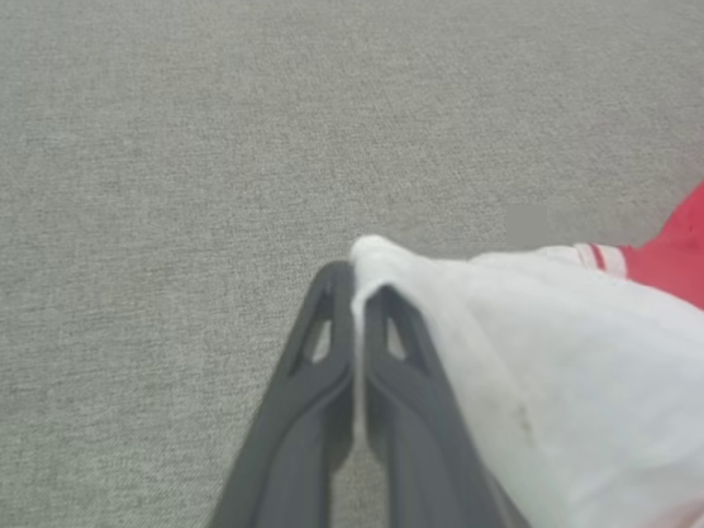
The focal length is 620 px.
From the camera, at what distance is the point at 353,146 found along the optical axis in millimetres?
281

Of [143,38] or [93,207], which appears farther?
[143,38]

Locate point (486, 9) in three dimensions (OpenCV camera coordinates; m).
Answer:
(0.089, -0.167, 0.393)

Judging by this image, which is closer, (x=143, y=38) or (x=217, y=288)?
(x=217, y=288)

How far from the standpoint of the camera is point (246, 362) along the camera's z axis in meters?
0.208

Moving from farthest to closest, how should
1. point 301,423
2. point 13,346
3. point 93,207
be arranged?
point 93,207, point 13,346, point 301,423

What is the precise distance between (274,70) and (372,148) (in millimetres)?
81

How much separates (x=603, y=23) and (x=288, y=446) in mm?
404

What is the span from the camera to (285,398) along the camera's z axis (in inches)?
2.98

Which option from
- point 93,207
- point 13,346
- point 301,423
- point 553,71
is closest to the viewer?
point 301,423

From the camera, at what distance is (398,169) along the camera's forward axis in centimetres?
27.2

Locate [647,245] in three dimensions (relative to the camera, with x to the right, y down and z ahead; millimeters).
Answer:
(121, -8, 247)

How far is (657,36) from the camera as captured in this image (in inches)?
14.93

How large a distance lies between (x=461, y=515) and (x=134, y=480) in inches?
5.74

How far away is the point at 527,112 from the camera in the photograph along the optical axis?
12.10 inches

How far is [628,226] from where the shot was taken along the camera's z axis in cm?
25.8

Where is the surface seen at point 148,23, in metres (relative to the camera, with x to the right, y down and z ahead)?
(-0.117, -0.140, 0.357)

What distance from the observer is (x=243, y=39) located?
344 millimetres

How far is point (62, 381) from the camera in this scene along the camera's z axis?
200 millimetres

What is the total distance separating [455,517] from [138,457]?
0.484ft

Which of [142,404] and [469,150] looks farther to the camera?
[469,150]

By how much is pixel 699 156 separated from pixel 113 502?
28.9 cm

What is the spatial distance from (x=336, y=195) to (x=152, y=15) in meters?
0.194
